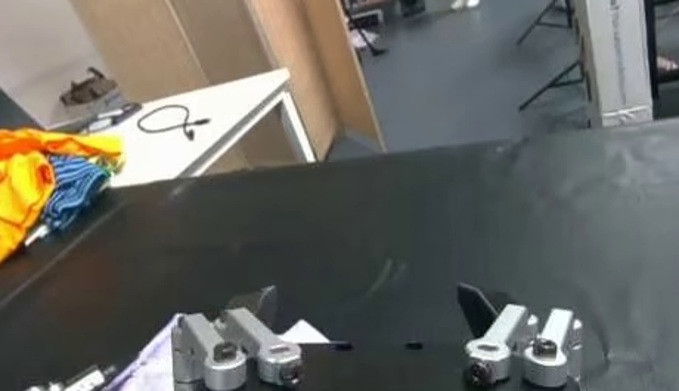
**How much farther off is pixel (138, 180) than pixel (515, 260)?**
22.1 inches

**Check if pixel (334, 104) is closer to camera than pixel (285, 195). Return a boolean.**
false

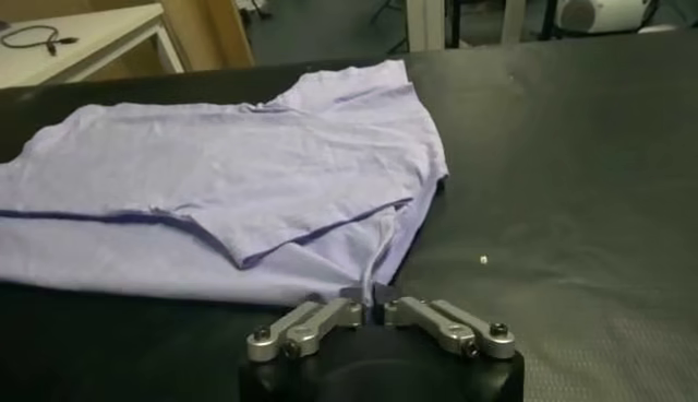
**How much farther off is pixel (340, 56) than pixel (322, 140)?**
92.4 inches

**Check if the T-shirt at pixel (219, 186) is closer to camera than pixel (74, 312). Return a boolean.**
false

